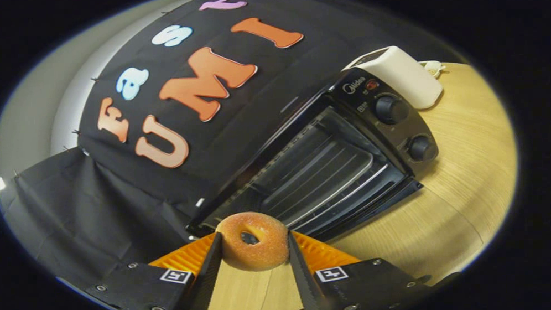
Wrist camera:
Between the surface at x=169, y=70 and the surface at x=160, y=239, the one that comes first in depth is the surface at x=169, y=70.
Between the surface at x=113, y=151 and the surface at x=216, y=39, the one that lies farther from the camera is the surface at x=113, y=151.
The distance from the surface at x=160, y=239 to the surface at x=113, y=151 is 65 centimeters.
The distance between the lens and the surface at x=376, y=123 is 16 centimeters.
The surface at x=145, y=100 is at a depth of 64 centimeters.
